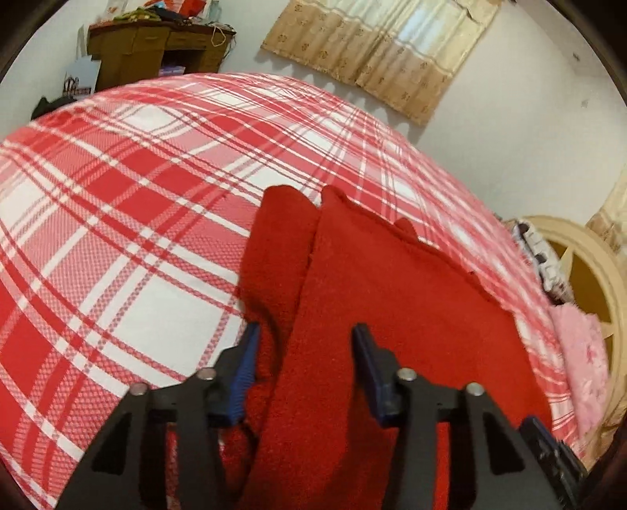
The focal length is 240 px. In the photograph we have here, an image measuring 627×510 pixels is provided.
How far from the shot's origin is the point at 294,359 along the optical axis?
92 millimetres

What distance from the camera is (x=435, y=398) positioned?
0.061 metres

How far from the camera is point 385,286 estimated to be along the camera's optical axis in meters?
0.153

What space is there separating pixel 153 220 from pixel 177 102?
22.8 centimetres

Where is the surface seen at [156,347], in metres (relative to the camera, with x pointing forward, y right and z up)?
(0.090, -0.069, -0.036)

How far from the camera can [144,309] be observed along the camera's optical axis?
0.320 feet

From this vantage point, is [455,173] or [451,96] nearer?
[451,96]

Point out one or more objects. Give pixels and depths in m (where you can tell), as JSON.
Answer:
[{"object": "red knit garment", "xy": [392, 314], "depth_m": 0.139}, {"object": "beige curtain", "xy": [372, 51]}, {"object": "pink pillow", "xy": [584, 353]}, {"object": "cluttered wooden desk", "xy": [157, 43]}, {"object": "red-and-white plaid bed", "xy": [118, 235], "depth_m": 0.110}, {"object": "cream headboard", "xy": [588, 275]}]

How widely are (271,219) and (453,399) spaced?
0.424 ft

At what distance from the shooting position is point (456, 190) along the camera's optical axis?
76.1 centimetres

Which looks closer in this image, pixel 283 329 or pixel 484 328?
pixel 283 329

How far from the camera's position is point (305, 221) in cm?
13.9

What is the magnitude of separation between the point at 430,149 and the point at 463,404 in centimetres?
219.4

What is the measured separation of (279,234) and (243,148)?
0.153 m

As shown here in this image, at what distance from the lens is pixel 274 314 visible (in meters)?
0.105

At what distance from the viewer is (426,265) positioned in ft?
0.705

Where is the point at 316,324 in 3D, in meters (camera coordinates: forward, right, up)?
(0.104, 0.005, -0.025)

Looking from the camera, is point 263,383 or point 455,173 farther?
point 455,173
